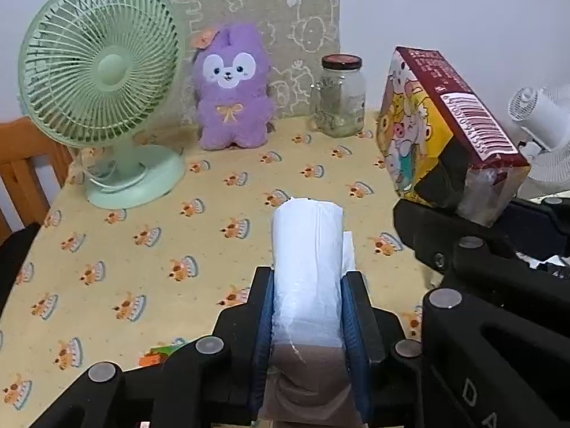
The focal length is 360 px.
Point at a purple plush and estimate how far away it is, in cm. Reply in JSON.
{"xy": [231, 89], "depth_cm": 57.4}
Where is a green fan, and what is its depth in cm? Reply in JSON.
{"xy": [101, 84], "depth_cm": 34.4}
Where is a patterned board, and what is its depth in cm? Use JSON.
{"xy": [301, 14], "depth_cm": 62.6}
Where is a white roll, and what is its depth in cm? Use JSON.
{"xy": [307, 262], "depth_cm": 11.3}
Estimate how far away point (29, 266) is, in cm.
36.7
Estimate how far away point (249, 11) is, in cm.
60.2
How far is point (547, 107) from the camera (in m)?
0.645
